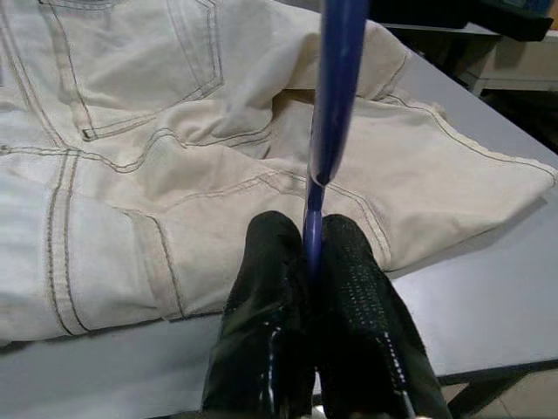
Of the point at (107, 116) and the point at (489, 216), the lower depth value goes to the point at (489, 216).
Checking the point at (227, 182) against the point at (535, 149), the one with less depth is the point at (227, 182).
Of the point at (384, 80) and the point at (226, 48), the more remote from the camera is the point at (384, 80).
The estimated distance from the point at (443, 196) to the point at (227, 182) is 0.168 m.
Seen from the camera, the point at (443, 196) lies at a depth of 0.278 m.
